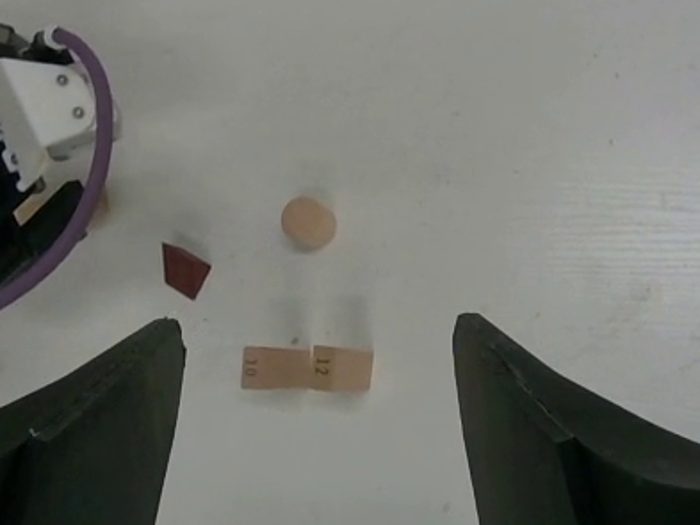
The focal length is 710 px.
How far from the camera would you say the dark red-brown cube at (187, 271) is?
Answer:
I'd say 0.492 m.
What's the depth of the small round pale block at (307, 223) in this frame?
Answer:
It's roughly 0.458 m from the lens.
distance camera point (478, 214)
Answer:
The depth is 0.455 m.
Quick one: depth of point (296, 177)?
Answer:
Roughly 0.498 m from the viewpoint.
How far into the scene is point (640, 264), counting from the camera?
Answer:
Roughly 0.421 m.
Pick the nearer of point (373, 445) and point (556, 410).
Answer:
Point (556, 410) is nearer.
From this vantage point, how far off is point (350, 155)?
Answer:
0.488 m or so.
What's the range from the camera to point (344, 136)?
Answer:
0.491 m or so.
